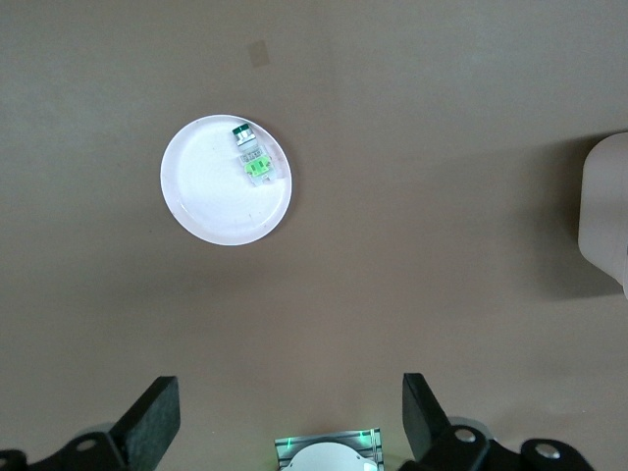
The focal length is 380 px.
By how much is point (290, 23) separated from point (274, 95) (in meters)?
0.092

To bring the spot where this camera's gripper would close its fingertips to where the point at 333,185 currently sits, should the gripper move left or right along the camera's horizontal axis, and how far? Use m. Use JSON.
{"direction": "right", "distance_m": 0.034}

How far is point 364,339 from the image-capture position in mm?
637

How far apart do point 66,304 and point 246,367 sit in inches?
12.28

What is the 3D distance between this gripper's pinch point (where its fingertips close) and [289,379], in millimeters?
530

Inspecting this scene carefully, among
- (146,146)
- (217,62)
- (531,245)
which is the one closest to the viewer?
(217,62)

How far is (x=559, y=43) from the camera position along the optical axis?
1.636 ft

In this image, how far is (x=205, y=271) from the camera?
597 millimetres

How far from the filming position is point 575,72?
51.0 cm

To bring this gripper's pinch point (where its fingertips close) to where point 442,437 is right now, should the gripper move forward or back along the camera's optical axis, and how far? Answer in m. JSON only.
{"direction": "back", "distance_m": 0.057}

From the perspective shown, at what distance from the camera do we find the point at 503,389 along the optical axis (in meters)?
0.671

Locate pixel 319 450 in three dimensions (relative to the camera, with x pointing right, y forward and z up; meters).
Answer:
(0.004, 0.681, -0.380)

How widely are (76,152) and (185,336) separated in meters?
0.326

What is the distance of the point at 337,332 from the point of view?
2.073ft

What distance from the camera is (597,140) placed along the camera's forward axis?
538 mm

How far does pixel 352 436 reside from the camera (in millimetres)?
702

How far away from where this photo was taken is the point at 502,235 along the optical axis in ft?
1.906

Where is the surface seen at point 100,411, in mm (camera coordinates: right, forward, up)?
(-391, 681, -311)

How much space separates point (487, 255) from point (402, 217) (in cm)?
15.0

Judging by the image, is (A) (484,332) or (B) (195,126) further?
(A) (484,332)

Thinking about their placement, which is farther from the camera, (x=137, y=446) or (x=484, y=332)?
(x=484, y=332)

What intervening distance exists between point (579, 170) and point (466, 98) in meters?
0.203

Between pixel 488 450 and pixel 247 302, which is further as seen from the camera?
pixel 247 302

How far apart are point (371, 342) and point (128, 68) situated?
0.547 metres

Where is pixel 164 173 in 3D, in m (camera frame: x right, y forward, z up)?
(-0.215, 0.535, 0.094)

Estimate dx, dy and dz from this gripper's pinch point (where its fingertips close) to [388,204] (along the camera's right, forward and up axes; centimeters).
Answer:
(11.6, 40.1, 11.4)

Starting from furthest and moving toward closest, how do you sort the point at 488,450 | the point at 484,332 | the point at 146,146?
1. the point at 484,332
2. the point at 146,146
3. the point at 488,450
